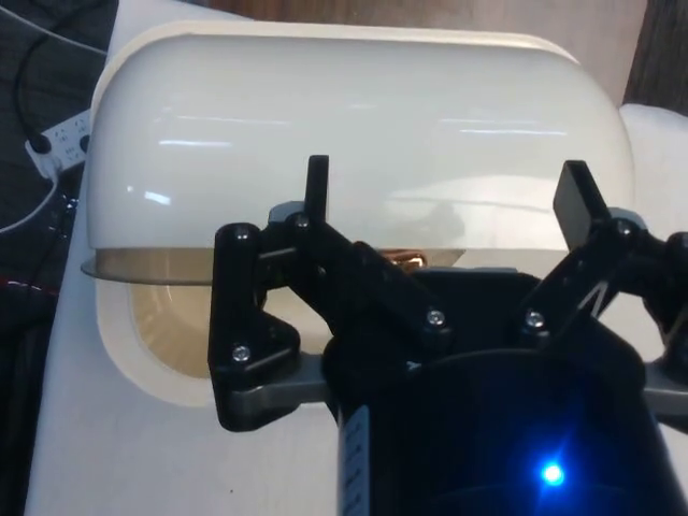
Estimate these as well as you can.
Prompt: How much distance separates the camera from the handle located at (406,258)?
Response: ~12.7in

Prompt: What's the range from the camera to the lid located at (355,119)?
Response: ~12.9in

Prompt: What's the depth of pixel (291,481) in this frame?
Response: ~24.7in

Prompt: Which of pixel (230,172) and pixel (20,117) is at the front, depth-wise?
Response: Pixel (230,172)

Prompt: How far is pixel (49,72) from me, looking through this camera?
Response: ~53.8in

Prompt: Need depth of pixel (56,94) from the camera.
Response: ~53.9in

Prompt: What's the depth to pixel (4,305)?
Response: ~54.4in

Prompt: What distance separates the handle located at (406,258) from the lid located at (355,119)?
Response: ~2.9in

